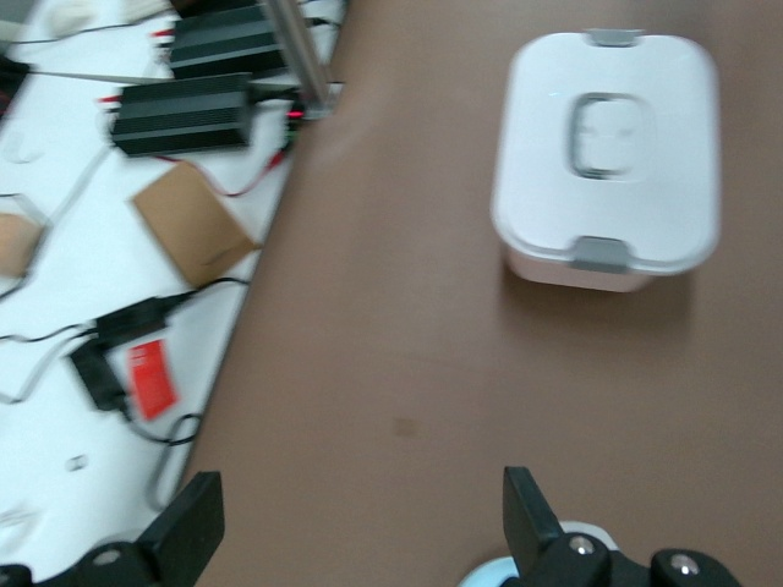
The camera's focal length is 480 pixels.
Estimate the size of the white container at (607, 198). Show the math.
Actual span ≈ 33.0 cm
Edge pixels: (605, 31), (605, 289)
Apparent span = 289 - 31 = 258 px
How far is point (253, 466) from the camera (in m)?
0.637
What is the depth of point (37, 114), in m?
0.924
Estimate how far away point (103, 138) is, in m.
0.876
